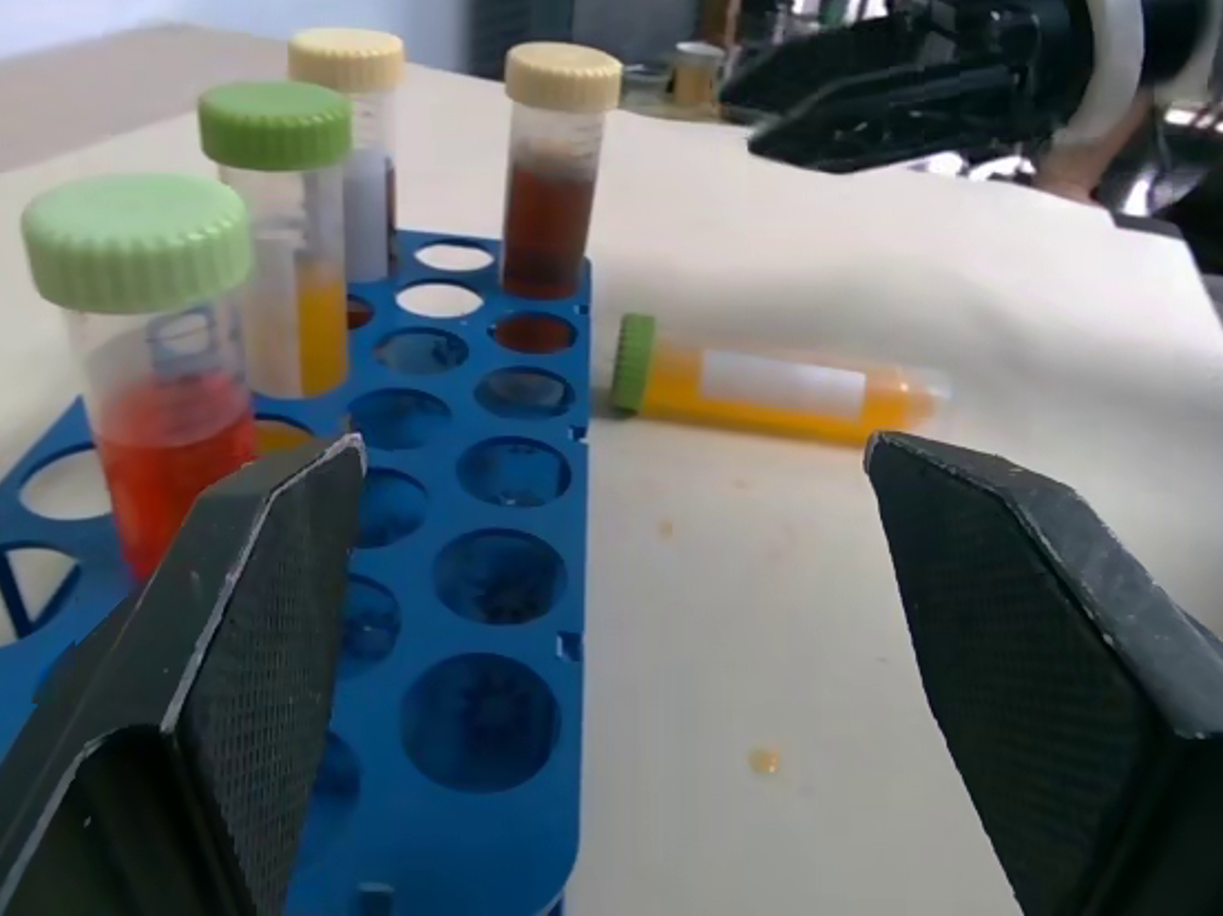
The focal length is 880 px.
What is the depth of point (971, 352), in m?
0.38
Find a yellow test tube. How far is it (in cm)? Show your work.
Pixel: (832, 401)
Opposite edges: (617, 360), (930, 417)
Apparent size = √((930 - 617)² + (417 - 360)²) = 318 px
True size ≈ 11.0 cm
Distance from the camera = focal length × true size / apparent size = 880 × 11.0 / 318 = 30.4 cm
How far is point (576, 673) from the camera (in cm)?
15.9
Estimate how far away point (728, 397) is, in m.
0.30
